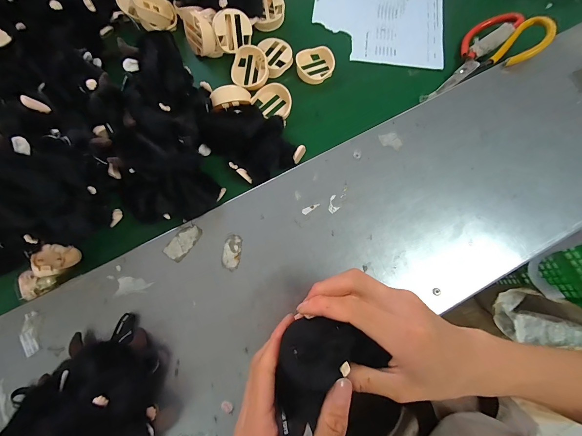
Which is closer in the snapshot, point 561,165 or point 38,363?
point 38,363

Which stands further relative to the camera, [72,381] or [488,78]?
[488,78]

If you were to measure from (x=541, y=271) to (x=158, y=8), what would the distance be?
94.4cm

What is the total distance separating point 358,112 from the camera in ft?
1.356

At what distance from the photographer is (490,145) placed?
352mm

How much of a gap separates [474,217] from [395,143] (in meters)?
0.134

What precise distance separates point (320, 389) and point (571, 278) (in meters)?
0.713

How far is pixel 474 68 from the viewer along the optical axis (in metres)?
0.397

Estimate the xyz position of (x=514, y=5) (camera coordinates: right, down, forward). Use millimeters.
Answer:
(378, -359, 464)

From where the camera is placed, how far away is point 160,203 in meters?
0.331

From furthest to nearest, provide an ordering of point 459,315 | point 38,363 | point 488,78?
point 459,315
point 488,78
point 38,363

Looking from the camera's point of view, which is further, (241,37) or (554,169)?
(241,37)

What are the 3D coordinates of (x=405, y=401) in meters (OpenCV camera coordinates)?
(0.087, 0.140, 0.209)

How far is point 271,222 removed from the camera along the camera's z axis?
1.111 ft

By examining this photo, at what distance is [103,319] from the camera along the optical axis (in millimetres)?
315

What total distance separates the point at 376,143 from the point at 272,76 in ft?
0.601

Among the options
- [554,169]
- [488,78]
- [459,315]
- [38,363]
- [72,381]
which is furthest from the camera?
[459,315]

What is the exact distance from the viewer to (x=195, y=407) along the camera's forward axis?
292 mm

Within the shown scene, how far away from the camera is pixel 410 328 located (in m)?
0.191

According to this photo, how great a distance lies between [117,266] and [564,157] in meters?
0.567

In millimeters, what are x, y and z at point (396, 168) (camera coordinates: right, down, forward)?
(136, -63, 355)

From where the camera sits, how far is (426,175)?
349 mm

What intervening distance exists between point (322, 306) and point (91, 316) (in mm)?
279
